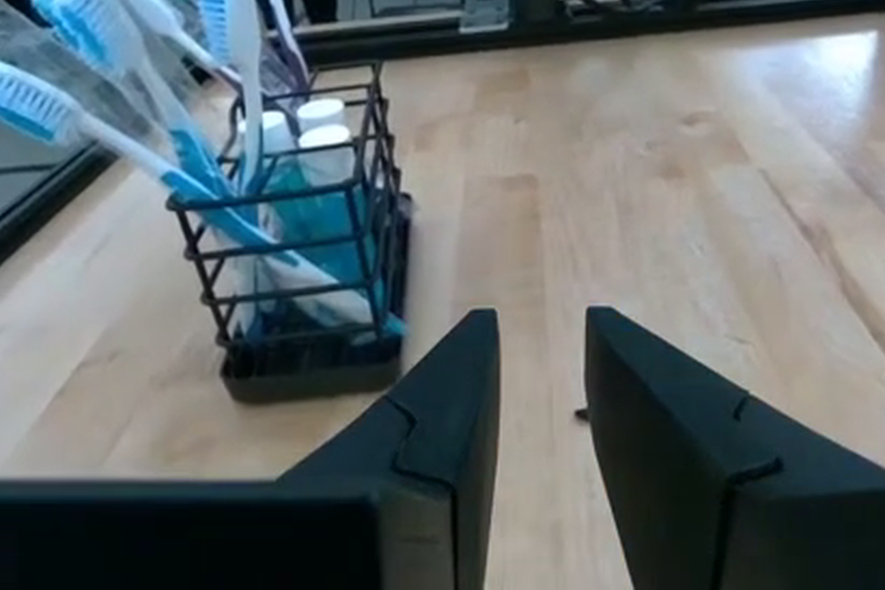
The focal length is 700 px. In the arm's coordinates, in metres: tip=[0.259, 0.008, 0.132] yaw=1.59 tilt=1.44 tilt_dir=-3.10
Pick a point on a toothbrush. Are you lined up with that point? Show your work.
Toothbrush: at (18, 97)
Spot straight below the gripper: below the image
Offset right in the image: about -0.161 m
Offset up in the image: about 0.132 m
Image right, in the arm's axes = (cos(yaw), sin(yaw)) = (cos(1.59), sin(1.59)) = (-0.019, 1.000)
Image up, in the arm's axes = (-sin(yaw), cos(yaw)) = (-1.000, -0.019)
Move = offset right * image right + offset up * image up = -0.161 * (-0.019, 1.000) + 0.132 * (-1.000, -0.019) = (-0.129, -0.164) m
Goal = tip + move = (0.259, 0.008) + (-0.129, -0.164) = (0.130, -0.156) m
Length of the move = sqrt((-0.129)^2 + (-0.164)^2) = 0.209 m
Lined up (within 0.02 m)? 0.209 >= 0.02, so no
